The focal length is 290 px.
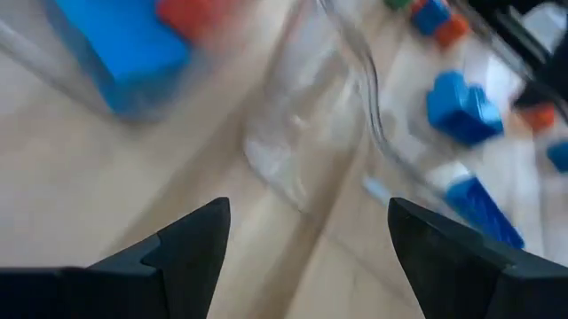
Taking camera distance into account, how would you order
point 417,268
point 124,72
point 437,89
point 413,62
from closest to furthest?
1. point 417,268
2. point 124,72
3. point 437,89
4. point 413,62

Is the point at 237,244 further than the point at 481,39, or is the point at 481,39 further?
the point at 481,39

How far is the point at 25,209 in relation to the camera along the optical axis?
0.380ft

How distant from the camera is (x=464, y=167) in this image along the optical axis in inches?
10.75

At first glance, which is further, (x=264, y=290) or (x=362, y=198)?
(x=362, y=198)

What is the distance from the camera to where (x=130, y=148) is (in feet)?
0.472

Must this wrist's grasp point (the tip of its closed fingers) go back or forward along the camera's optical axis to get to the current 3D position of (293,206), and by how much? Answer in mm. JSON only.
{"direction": "forward", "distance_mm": 63}

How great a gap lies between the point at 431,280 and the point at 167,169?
126 mm

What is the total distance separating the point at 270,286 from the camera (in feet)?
0.484

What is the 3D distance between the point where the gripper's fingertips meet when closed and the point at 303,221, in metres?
0.064

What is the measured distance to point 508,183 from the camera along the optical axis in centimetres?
29.7

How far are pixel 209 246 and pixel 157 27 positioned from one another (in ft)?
0.341

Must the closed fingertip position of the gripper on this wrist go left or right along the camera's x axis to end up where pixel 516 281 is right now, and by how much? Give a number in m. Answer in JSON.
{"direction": "right", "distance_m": 0.035}

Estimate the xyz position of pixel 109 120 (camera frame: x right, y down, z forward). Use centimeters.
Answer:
(-8.9, -2.1, 14.4)

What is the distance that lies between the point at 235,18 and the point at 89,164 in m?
0.146

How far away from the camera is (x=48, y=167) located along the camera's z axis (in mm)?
125

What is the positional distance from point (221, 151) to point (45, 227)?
0.280 ft

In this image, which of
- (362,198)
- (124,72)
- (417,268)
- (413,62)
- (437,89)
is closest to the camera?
(417,268)

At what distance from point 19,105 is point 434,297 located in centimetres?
18.2

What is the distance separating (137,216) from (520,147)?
1.358 ft

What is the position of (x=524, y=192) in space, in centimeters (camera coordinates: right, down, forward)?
(25.8, 3.3, 30.6)

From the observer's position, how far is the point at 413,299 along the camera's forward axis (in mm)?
185

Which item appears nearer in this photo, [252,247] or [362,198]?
[252,247]

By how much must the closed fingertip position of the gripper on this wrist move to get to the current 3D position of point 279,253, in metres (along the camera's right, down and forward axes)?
(-0.014, 0.031, 0.047)

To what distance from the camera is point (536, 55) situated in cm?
46.5

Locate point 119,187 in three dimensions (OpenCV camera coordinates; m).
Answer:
(-0.078, 0.012, 0.135)

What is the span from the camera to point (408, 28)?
1.105 feet
